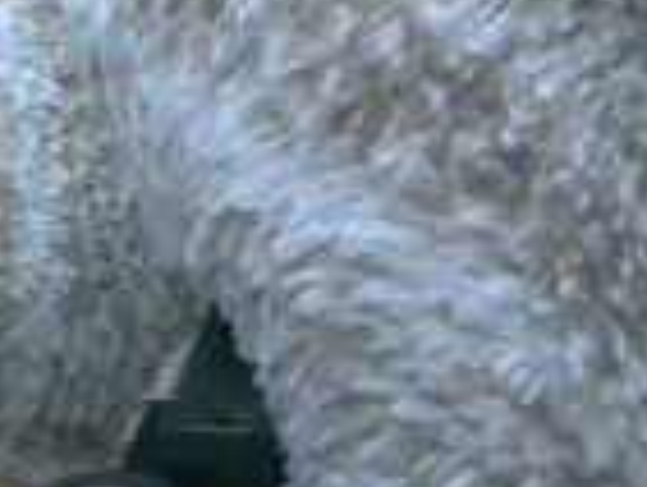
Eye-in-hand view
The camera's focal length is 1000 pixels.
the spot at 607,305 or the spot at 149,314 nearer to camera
the spot at 607,305
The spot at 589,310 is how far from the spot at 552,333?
0.3 cm
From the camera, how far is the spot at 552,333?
6.8 cm
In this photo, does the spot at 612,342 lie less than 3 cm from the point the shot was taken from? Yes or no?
no
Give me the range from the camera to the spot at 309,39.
7.5 cm
